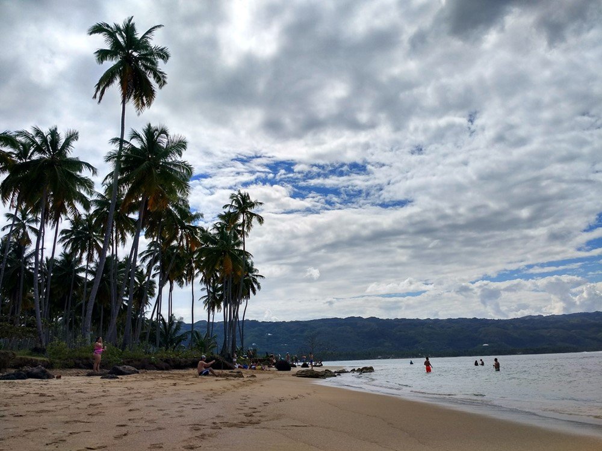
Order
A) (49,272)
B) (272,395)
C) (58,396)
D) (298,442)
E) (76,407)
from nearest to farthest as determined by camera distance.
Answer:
(298,442) → (76,407) → (58,396) → (272,395) → (49,272)

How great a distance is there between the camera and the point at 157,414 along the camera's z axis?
630cm

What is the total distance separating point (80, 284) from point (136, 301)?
8.57 m

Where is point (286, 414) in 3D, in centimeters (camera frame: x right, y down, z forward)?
(-24, 325, 725)

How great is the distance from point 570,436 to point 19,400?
8855 mm

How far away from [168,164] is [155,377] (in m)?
14.0

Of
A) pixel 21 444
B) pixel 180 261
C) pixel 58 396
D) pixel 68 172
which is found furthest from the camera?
pixel 180 261

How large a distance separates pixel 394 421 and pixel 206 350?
95.2 ft

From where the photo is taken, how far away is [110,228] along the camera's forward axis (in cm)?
2255

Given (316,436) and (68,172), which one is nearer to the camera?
(316,436)

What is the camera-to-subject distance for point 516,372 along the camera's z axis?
3406cm

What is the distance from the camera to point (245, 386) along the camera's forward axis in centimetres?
1393

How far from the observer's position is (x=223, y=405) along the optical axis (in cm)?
791

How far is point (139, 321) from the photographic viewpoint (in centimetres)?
3797

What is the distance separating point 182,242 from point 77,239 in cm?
1031

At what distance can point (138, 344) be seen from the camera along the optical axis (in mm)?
29938

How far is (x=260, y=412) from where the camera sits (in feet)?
24.2

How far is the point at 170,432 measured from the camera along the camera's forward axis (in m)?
5.07

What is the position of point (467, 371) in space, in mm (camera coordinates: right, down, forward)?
(15352, 13520, 39031)

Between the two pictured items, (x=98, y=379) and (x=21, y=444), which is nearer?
(x=21, y=444)

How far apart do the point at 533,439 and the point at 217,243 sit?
33.0m

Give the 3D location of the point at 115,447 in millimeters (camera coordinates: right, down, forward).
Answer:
(-1875, 2240, 4273)

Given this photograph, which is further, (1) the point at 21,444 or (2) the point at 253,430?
(2) the point at 253,430
